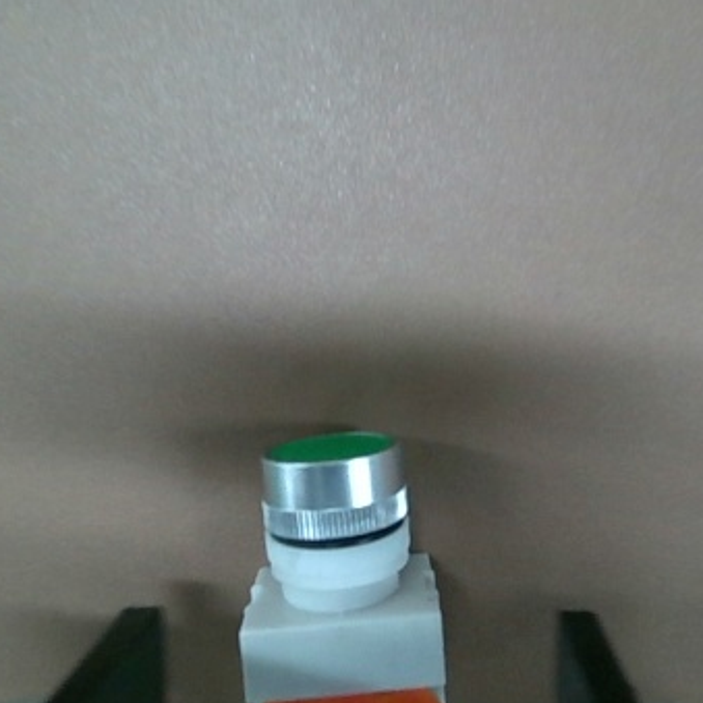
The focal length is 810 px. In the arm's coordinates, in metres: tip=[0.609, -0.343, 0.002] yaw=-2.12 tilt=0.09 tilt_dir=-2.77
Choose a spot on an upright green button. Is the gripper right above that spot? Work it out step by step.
Upright green button: pixel (339, 606)
Where the gripper would land: (360, 640)
Error right in the picture: about -0.004 m
Error up in the picture: about 0.015 m
Picture right, in the arm's axes = (cos(yaw), sin(yaw)) = (cos(-2.12), sin(-2.12)) = (-0.522, -0.853)
Picture up, in the arm's axes = (-sin(yaw), cos(yaw)) = (0.853, -0.522)
Move = error right * picture right + error up * picture up = -0.004 * (-0.522, -0.853) + 0.015 * (0.853, -0.522) = (0.015, -0.004) m
Goal = tip + move = (0.609, -0.343) + (0.015, -0.004) = (0.624, -0.347) m
Length of the move = sqrt(0.015^2 + (-0.004)^2) = 0.016 m
Lined up (within 0.02 m)? 0.016 < 0.02, so yes
